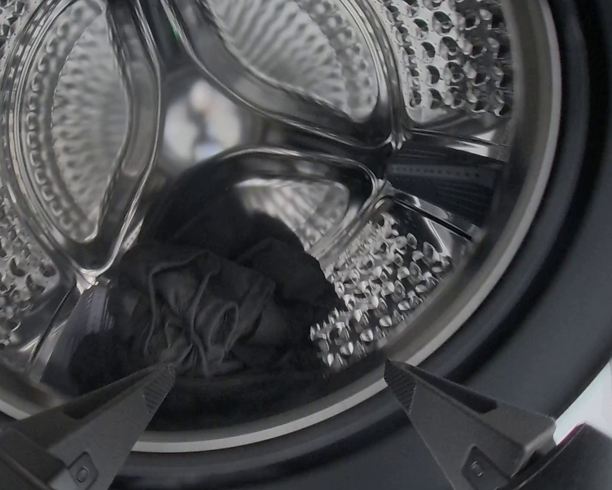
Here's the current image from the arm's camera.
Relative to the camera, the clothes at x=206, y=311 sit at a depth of 14.0 centimeters.
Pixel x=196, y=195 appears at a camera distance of 21.3 centimeters.
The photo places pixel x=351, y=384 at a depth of 12.1 centimeters.
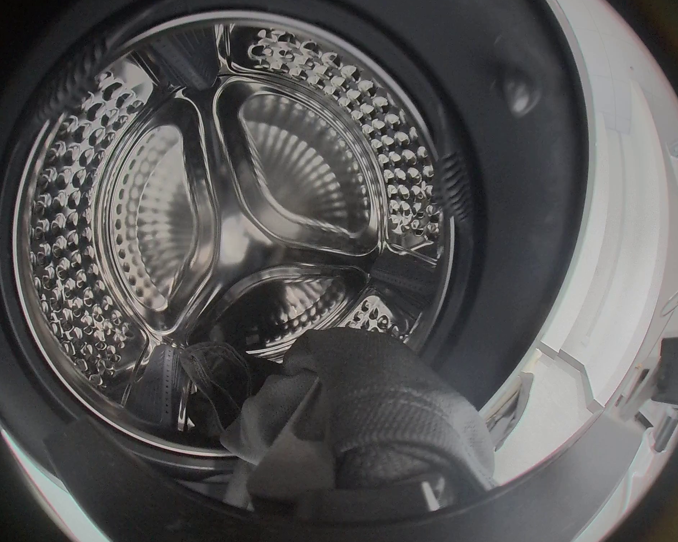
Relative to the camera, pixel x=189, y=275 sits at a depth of 23.6 centimeters.
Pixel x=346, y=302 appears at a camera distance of 41.1 centimeters.
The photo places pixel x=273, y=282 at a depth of 29.8 centimeters.
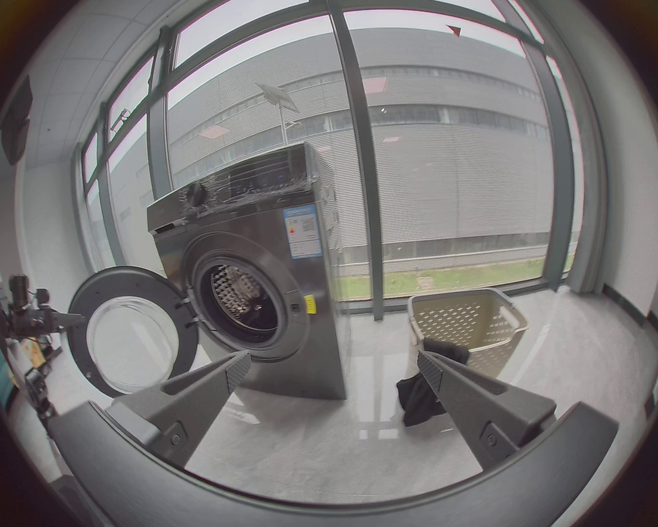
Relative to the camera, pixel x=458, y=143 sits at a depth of 72.4 centimeters.
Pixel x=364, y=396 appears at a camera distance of 60.3 centimeters.
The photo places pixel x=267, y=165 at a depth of 32.7 centimeters.
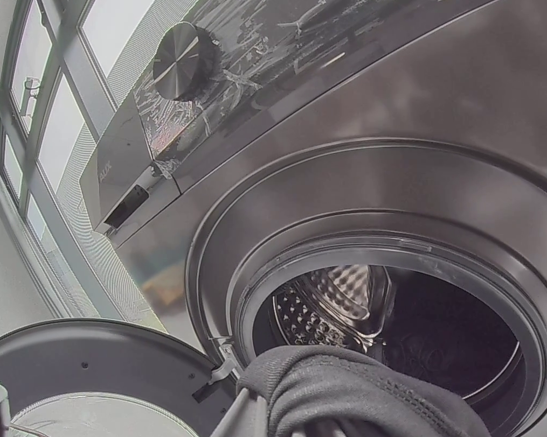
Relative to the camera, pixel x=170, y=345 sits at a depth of 30.7 centimeters.
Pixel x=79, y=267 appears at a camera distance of 211.8 centimeters.
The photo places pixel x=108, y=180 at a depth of 30.5 centimeters.
